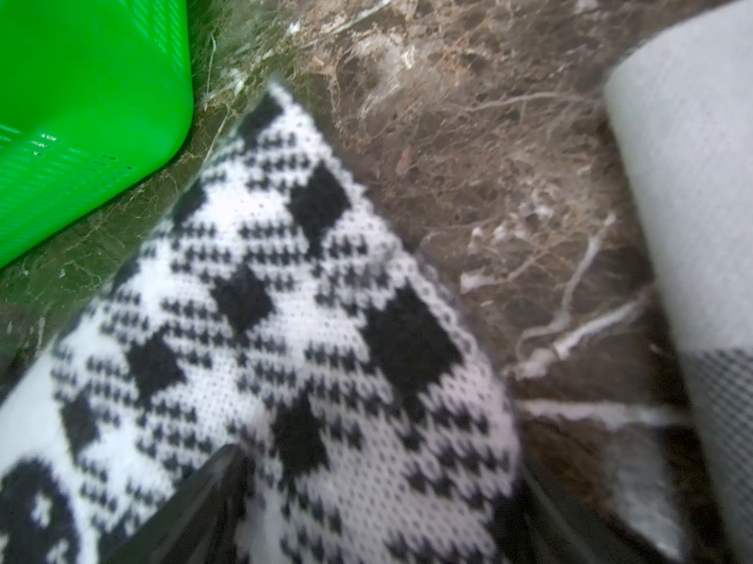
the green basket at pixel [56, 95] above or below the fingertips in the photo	above
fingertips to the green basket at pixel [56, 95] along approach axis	87mm
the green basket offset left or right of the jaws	130mm left
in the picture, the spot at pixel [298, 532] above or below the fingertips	below
